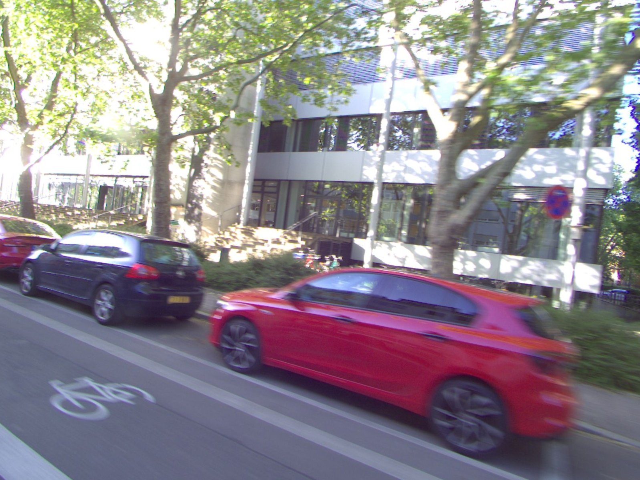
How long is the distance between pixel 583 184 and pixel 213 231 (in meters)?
16.6

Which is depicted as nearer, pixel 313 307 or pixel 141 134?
pixel 313 307

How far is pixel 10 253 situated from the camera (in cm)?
804

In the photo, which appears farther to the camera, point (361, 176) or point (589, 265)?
point (361, 176)

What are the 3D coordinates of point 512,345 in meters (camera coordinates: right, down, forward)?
(1.68, 0.89, 3.54)

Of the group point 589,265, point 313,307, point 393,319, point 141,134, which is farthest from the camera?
point 589,265

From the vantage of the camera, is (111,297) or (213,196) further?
(213,196)

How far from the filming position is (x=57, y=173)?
38040 mm

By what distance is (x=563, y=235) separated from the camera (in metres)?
18.7

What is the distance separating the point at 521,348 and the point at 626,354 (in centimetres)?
465

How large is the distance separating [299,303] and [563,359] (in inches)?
101

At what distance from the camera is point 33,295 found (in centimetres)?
714

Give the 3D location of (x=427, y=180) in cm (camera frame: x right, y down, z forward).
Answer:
(554, -294, 2081)

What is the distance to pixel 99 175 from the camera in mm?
34741

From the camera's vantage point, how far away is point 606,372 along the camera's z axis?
20.8ft

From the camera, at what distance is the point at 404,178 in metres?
21.4

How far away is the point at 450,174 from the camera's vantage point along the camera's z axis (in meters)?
8.50

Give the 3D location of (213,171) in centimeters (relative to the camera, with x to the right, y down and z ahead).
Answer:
(-586, -362, 2151)

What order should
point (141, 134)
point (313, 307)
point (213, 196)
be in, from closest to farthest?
point (313, 307)
point (141, 134)
point (213, 196)

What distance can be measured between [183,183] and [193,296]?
688 inches

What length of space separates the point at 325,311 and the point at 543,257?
17.2m

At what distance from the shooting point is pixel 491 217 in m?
27.4

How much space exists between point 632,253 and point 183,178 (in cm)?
3619
